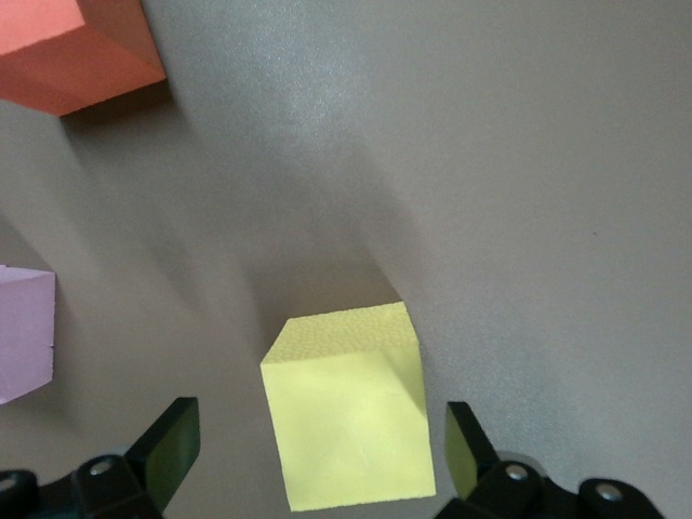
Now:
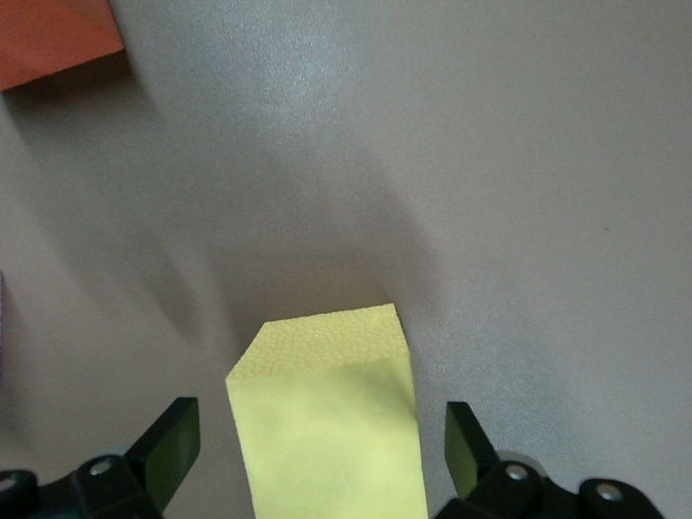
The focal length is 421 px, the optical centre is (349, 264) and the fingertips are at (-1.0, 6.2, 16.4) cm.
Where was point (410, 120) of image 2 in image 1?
[417, 138]
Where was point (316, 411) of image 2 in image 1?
[338, 392]
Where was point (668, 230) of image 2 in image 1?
[652, 235]
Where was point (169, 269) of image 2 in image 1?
[203, 272]
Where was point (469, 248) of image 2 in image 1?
[471, 251]
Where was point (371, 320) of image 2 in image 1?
[384, 315]
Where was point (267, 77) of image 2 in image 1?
[291, 101]
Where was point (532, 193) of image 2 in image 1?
[527, 201]
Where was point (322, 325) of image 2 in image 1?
[340, 321]
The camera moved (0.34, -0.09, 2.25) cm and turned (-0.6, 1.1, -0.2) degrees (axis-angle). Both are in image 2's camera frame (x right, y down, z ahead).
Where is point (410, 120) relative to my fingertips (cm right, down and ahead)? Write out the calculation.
Same point in image 1: (417, 138)
Lens distortion: small
With the camera's turn undone = (417, 138) rotated by (0.6, -1.1, 0.2) degrees = (409, 134)
Disparity in y = 134 − 120 = 14 px
Pixels from centre = 134 − 264 = -130 px
Depth = (focal length × move down − pixels from centre × move ahead) ÷ disparity = (421 × (-0.09) − (-130) × 2.25) ÷ 14 = (-37.89 − (-292.5)) ÷ 14 = 254.61 ÷ 14 = 18.2 cm
Right of the camera = (x − centre x) × depth ÷ focal length = (410 − 349) × 18.2 ÷ 421 = 2.6 cm
Down from the camera = (y − centre y) × depth ÷ focal length = (120 − 264) × 18.2 ÷ 421 = -6.2 cm
Offset = (right, down, depth) − fingertips = (2.6, -6.2, 18.2) − (-1.0, 6.2, 16.4) = (3.6, -12.4, 1.8) cm
Between the fingers? no
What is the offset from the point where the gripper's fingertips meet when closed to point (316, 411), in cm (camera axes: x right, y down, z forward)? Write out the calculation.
Same point in image 1: (338, 392)
Lens distortion: small
With the camera's turn undone = (338, 392) rotated by (0.6, -1.1, 0.2) degrees = (330, 387)
Disparity in y = 387 − 411 = -24 px
Pixels from centre = 387 − 264 = 123 px
Depth = (focal length × move down − pixels from centre × move ahead) ÷ disparity = (421 × (-0.09) − 123 × 2.25) ÷ (-24) = (-37.89 − 276.75) ÷ (-24) = -314.64 ÷ (-24) = 13.1 cm
Right of the camera = (x − centre x) × depth ÷ focal length = (316 − 349) × 13.1 ÷ 421 = -1.0 cm
Down from the camera = (y − centre y) × depth ÷ focal length = (411 − 264) × 13.1 ÷ 421 = 4.6 cm
Offset = (right, down, depth) − fingertips = (-1.0, 4.6, 13.1) − (-1.0, 6.2, 16.4) = (0.0, -1.6, -3.3) cm
Between the fingers? no
